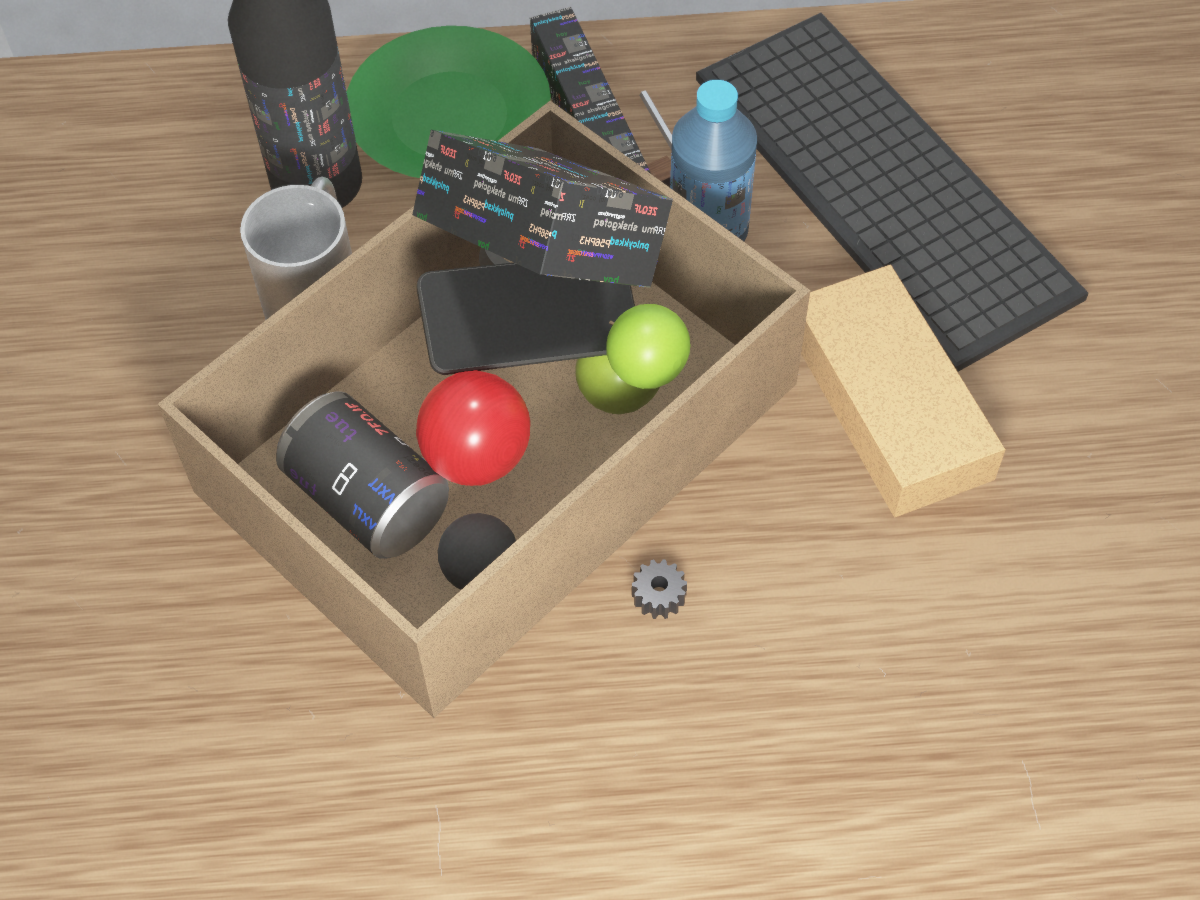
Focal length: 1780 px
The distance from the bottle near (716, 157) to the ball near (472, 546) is 0.35 m.
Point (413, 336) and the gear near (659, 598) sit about 0.30 m from each other.
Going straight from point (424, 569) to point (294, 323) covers 0.20 m.
